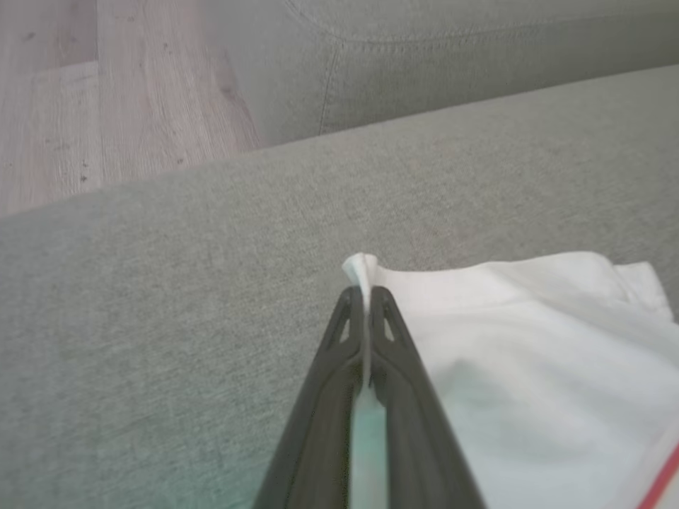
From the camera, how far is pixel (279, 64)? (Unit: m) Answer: It's roughly 0.33 m from the lens.
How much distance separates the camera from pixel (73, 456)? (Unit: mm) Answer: Close to 100 mm.
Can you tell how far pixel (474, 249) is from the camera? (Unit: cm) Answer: Its depth is about 13 cm.
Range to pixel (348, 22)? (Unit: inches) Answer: The depth is 11 in.
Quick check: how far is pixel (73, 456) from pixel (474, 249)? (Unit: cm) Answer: Roughly 15 cm.
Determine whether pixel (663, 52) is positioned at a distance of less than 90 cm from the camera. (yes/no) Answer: Yes.
